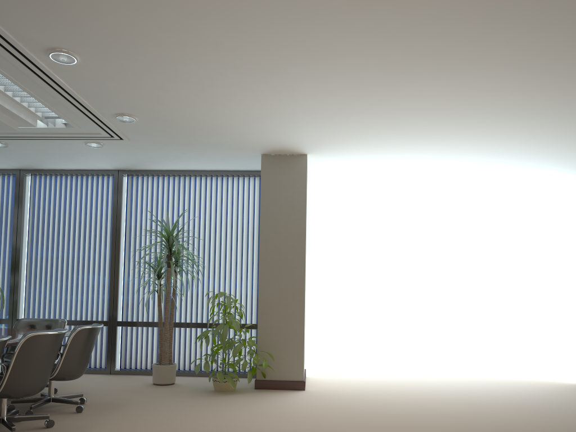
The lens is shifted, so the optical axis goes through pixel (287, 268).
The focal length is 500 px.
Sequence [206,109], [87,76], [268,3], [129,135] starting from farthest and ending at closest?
[129,135] > [206,109] > [87,76] > [268,3]

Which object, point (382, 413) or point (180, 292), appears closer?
point (382, 413)

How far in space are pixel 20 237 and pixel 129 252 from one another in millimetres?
1638

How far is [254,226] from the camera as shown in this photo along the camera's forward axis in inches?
293

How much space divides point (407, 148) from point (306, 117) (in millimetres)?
1635

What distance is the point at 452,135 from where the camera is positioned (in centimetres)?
565

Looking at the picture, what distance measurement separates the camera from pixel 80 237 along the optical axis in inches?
298

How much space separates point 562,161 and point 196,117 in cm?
481

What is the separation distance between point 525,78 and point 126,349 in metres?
6.16

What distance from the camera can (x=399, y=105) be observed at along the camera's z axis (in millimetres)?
4801

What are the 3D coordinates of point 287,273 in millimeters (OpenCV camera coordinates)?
(-4, 63, 6387)

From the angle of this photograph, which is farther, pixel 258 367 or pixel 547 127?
pixel 258 367

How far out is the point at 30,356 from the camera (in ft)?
12.9

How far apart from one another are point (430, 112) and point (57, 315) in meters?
5.95

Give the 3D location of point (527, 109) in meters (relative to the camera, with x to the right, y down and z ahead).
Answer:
(2.35, -1.55, 4.85)

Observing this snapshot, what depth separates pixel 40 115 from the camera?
208 inches

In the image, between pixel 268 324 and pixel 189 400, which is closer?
pixel 189 400

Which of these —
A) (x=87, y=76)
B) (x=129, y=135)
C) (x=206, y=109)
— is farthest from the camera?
(x=129, y=135)

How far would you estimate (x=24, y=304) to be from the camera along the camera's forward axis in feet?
24.8

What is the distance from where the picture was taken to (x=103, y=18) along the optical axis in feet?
11.1

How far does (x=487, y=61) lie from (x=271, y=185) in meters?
3.18

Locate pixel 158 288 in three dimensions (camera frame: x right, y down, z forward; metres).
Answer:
(-1.65, 0.26, 6.33)

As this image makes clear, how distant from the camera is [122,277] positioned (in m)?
7.49
